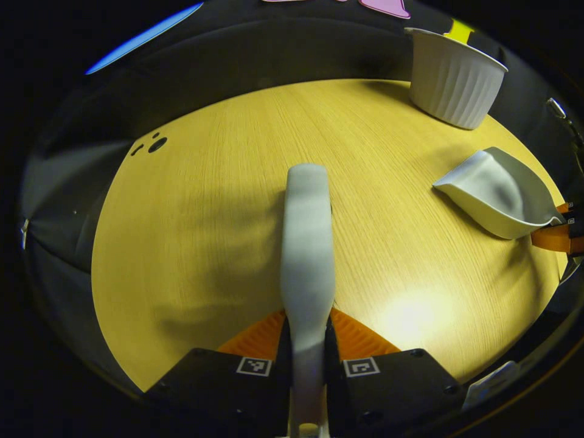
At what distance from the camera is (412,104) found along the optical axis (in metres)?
0.304

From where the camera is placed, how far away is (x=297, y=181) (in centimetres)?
15.3

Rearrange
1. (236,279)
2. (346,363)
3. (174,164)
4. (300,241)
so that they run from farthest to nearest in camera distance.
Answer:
(174,164) → (236,279) → (300,241) → (346,363)

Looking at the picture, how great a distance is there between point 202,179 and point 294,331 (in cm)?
23.8

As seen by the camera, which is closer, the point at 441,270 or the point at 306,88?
the point at 441,270

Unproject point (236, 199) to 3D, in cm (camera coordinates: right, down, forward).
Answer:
(-6.5, -2.6, 22.2)

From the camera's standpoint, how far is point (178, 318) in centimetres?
16.1

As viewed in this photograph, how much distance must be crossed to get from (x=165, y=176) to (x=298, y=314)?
0.998 feet

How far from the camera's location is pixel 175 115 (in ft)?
1.168

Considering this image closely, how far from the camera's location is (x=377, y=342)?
0.080 m

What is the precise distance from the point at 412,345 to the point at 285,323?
0.133 metres

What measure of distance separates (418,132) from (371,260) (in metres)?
0.274

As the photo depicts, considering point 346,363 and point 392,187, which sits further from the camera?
point 392,187

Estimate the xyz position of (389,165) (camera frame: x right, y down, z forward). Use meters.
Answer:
(0.126, -0.081, 0.223)

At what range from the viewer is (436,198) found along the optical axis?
19.3cm

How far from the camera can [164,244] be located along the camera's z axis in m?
0.206

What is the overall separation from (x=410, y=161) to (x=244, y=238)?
0.242 metres

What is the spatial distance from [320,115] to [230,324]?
0.358m

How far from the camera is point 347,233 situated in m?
0.186

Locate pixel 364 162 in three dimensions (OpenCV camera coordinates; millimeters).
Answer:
(92, -84, 229)

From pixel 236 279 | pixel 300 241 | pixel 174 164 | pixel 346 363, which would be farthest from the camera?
pixel 174 164

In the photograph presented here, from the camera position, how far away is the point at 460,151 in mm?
227

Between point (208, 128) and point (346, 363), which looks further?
point (208, 128)
